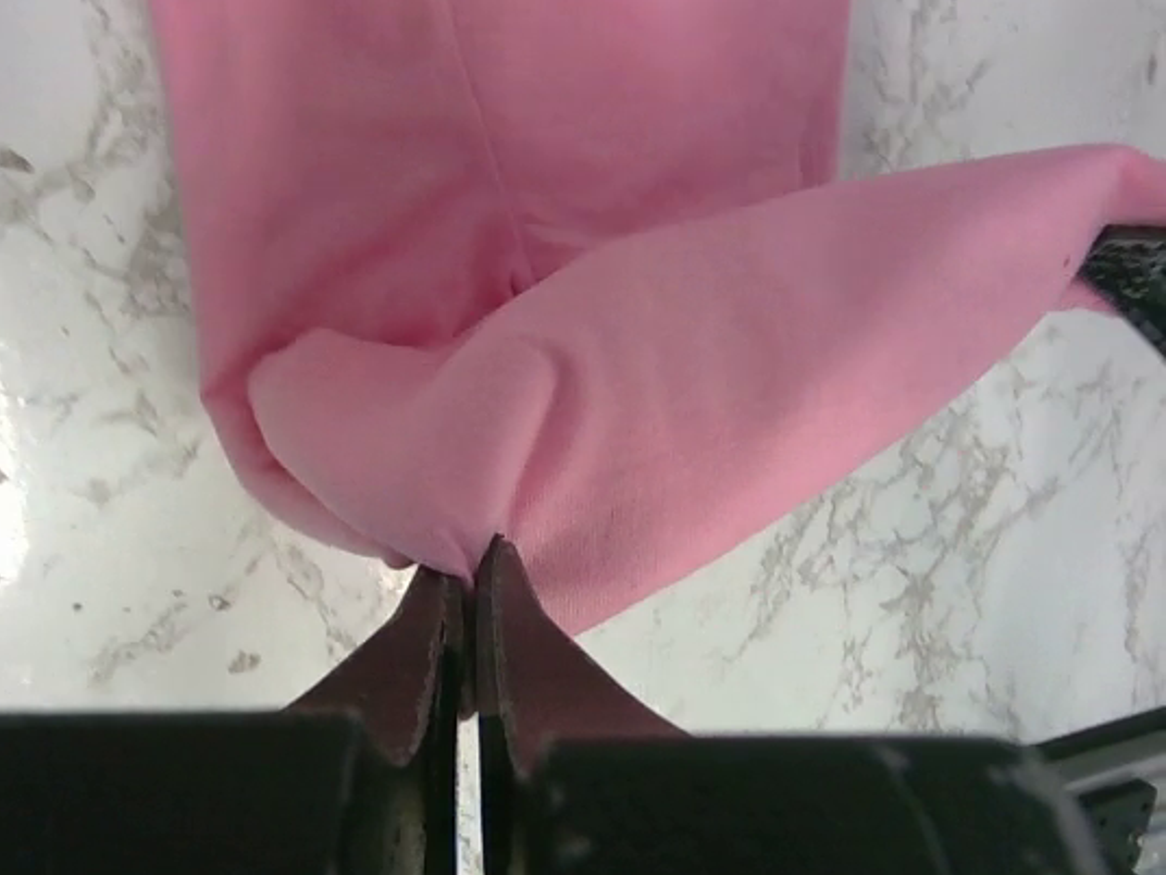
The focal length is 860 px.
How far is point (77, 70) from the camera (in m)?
0.232
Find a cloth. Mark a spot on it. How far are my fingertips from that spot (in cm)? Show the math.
Where the fingertips would meet: pixel (472, 561), depth ≈ 14.9 cm
Cloth: pixel (647, 260), depth ≈ 19.3 cm
Ahead = object depth - fingertip depth = 19.3 - 14.9 = 4.4 cm
Right of the fingertips ≈ 3.9 cm
Down from the fingertips ≈ -6.3 cm
Straight-line distance = sqrt(ahead^2 + right^2 + down^2) = sqrt(4.4^2 + 3.9^2 + (-6.3)^2) = 8.6 cm
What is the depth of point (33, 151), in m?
0.234
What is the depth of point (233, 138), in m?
0.245
